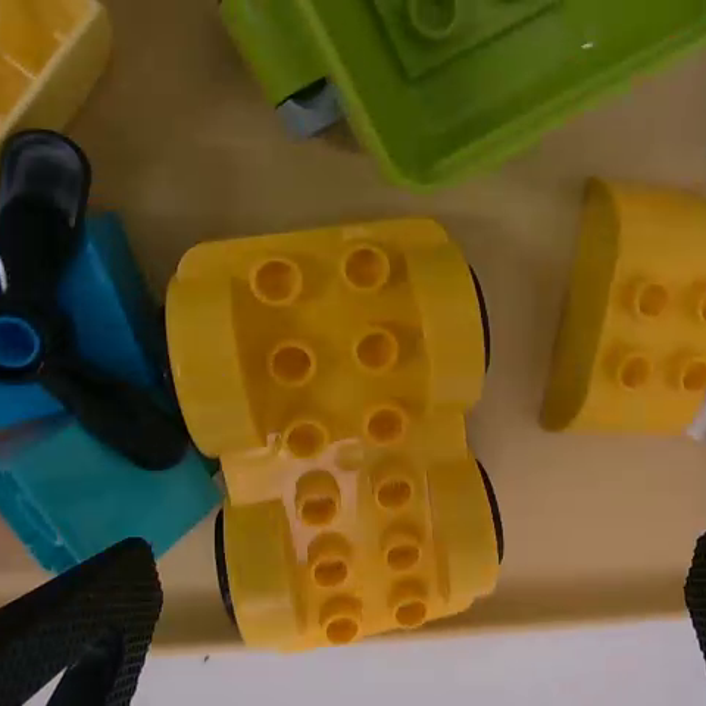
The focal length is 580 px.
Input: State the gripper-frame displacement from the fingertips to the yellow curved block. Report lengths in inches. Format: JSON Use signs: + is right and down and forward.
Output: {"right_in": 2.1, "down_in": -1.0, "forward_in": 2.0}
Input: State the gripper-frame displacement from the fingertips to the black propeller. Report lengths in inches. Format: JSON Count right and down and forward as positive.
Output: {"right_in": -2.5, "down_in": -1.7, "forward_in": 0.9}
